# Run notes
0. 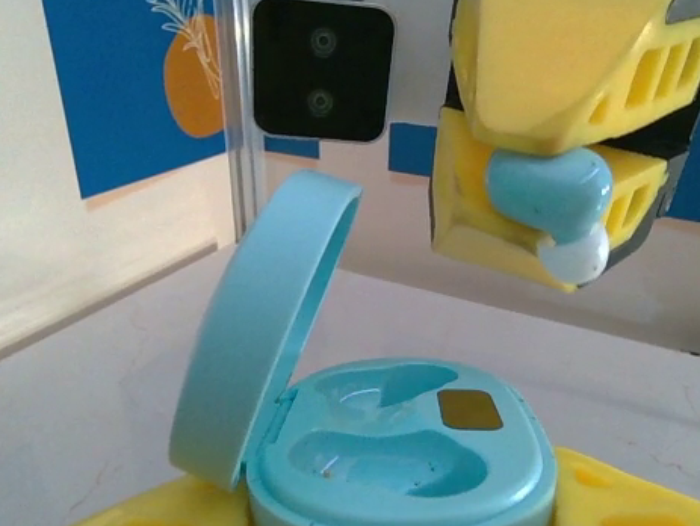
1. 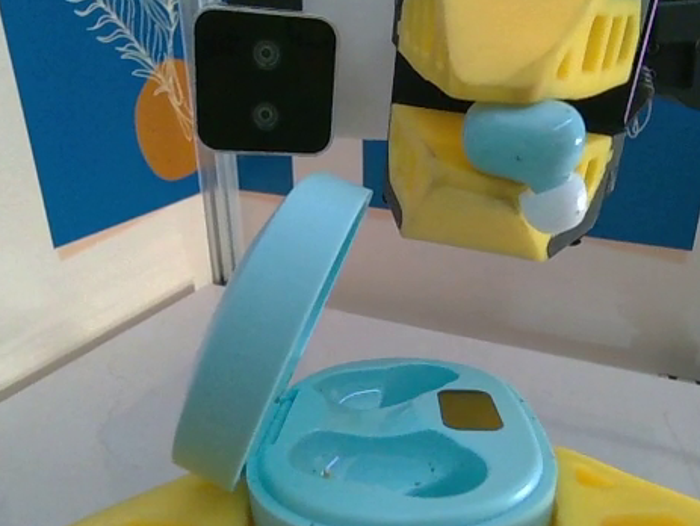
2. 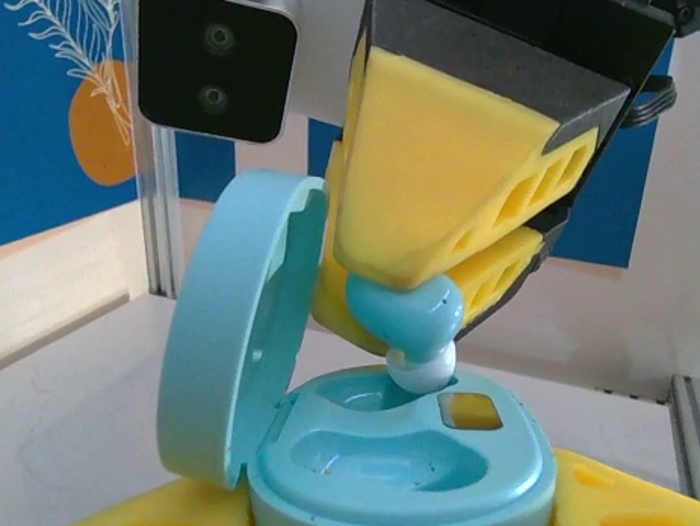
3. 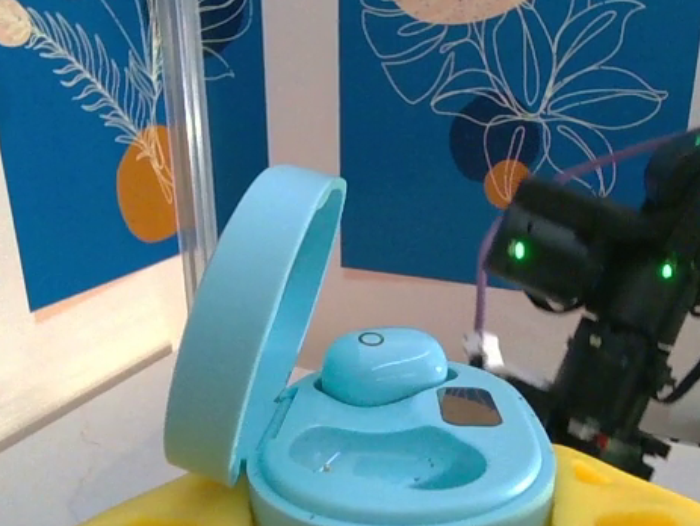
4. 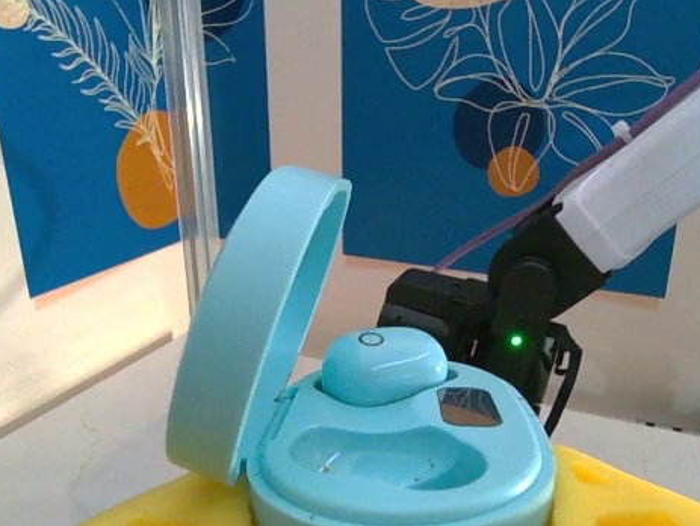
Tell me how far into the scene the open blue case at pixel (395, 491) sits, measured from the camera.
Approx. 2.7 inches

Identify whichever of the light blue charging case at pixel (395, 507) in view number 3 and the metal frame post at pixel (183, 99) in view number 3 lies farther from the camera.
The metal frame post

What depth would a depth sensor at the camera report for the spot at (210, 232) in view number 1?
Approx. 36.8 inches

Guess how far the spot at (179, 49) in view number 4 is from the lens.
Approx. 32.4 inches

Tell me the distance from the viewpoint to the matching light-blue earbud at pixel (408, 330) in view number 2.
Approx. 3.8 inches

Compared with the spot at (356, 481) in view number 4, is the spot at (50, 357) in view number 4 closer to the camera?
No

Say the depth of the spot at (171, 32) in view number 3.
Approx. 32.3 inches

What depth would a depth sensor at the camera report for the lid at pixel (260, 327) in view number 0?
Approx. 2.7 inches

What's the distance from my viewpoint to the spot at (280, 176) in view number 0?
Approx. 36.2 inches

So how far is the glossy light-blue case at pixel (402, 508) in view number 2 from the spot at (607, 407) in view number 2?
Approx. 25.3 inches

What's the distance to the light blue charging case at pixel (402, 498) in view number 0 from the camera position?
Approx. 2.6 inches

